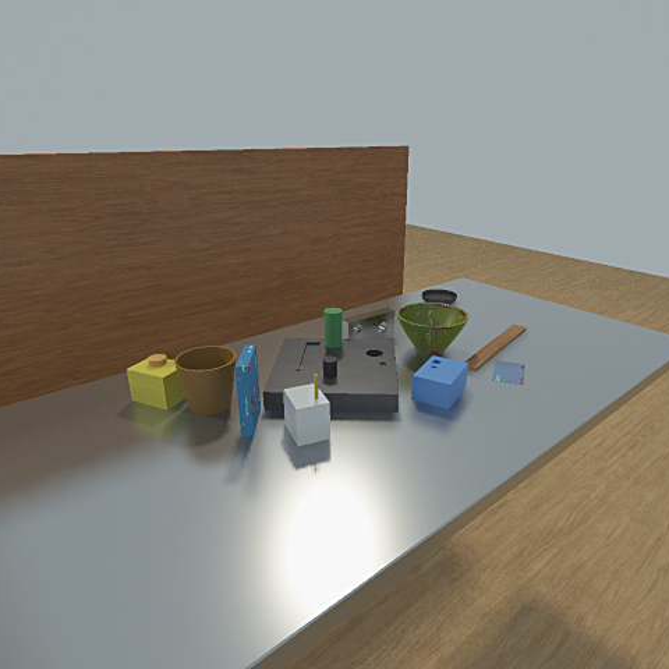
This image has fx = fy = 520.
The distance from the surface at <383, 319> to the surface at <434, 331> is 13.8 cm.
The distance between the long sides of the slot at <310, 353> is 2.6 cm.
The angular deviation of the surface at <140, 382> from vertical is 0 deg.
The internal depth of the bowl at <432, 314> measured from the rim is 7.1 cm.
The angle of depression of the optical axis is 22 deg.
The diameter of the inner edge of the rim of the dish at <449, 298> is 8.7 cm.
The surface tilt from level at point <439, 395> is 90 deg.
